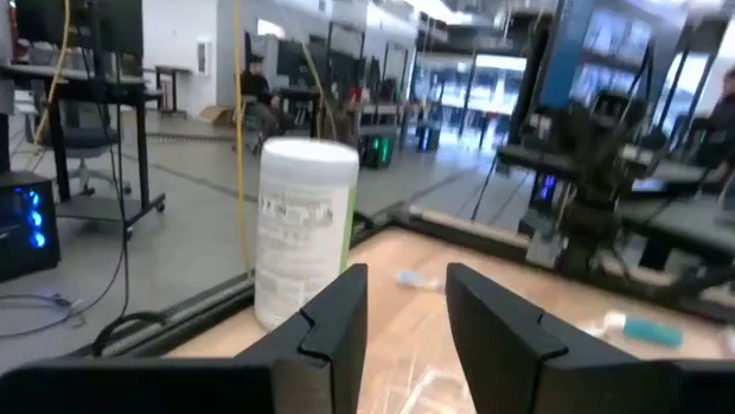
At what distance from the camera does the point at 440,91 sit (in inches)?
222.01

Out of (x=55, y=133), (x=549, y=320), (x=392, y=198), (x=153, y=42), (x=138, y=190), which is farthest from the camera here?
(x=153, y=42)

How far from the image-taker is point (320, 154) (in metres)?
0.400

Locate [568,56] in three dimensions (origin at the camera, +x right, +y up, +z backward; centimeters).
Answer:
(58.7, 44.0, -111.2)

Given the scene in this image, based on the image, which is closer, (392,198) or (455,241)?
(455,241)

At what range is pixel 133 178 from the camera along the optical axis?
3.081m

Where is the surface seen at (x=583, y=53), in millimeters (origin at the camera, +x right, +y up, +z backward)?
(647, 457, -1136)

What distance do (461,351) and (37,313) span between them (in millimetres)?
2190

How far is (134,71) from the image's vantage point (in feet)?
7.523

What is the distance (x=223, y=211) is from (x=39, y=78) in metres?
1.410

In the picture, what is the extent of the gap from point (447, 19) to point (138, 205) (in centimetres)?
483.6

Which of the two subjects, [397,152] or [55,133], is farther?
[397,152]

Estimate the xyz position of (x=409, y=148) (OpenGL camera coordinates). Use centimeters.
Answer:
(66.2, 91.3, -604.8)

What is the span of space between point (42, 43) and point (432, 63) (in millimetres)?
4623

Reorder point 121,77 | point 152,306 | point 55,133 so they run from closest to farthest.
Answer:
1. point 152,306
2. point 121,77
3. point 55,133

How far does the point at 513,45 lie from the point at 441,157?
6.068 feet

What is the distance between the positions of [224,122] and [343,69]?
2.093 metres

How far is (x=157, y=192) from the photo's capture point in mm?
3104

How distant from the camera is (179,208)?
307.8 centimetres

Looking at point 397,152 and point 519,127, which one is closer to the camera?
point 519,127

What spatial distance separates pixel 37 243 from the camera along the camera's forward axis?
195.6cm

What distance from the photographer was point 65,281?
1.915m

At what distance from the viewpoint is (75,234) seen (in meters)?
2.412
